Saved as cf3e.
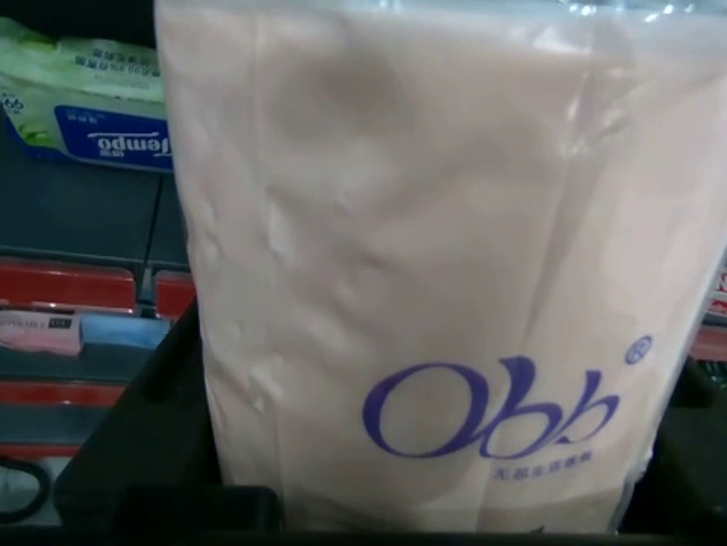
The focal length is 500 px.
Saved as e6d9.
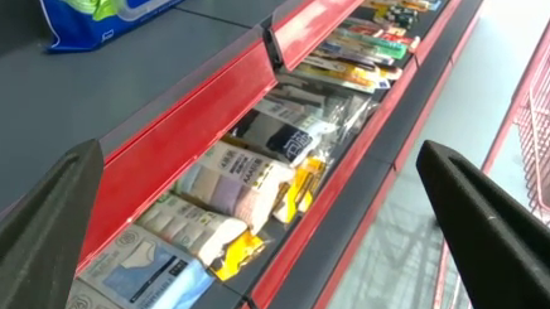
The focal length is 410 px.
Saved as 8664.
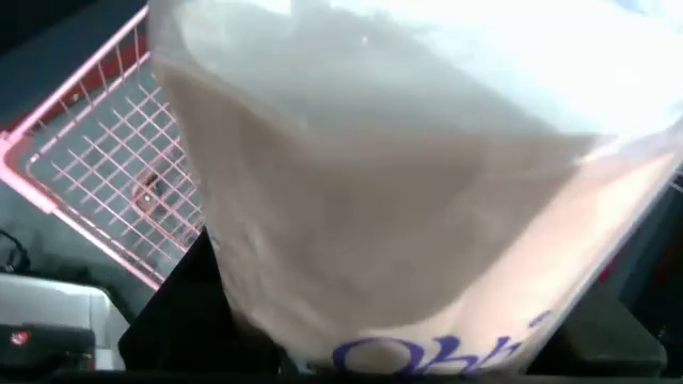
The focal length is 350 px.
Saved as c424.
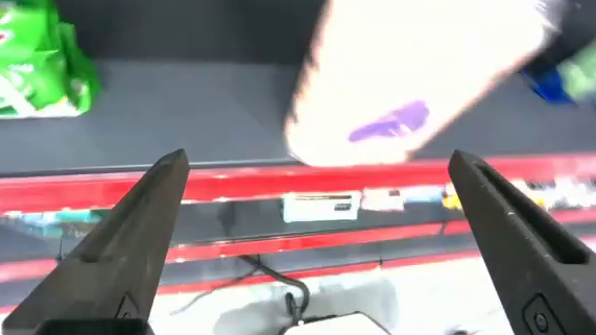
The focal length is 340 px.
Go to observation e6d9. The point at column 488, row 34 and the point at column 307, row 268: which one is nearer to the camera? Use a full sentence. Of the point at column 488, row 34 and the point at column 307, row 268, nearest the camera position is the point at column 307, row 268.
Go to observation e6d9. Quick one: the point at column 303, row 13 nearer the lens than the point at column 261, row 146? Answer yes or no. Yes.
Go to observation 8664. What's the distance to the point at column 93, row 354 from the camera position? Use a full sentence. Relative to the camera, the point at column 93, row 354 sits at a depth of 0.761 metres.
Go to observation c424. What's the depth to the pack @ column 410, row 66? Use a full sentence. The camera sees the pack @ column 410, row 66 at a depth of 0.250 metres.
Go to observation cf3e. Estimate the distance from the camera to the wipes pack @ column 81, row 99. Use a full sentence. The depth of the wipes pack @ column 81, row 99 is 0.323 metres.
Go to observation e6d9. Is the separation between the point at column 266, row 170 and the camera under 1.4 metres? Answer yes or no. Yes.
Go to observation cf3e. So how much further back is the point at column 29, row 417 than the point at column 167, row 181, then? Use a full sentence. The extra depth of the point at column 29, row 417 over the point at column 167, row 181 is 0.581 metres.
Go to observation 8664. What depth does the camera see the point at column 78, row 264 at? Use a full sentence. From where the picture was taken, the point at column 78, row 264 is about 0.926 metres away.
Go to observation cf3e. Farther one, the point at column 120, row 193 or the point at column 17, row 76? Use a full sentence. Measured from the camera, the farther of the point at column 120, row 193 and the point at column 17, row 76 is the point at column 120, row 193.
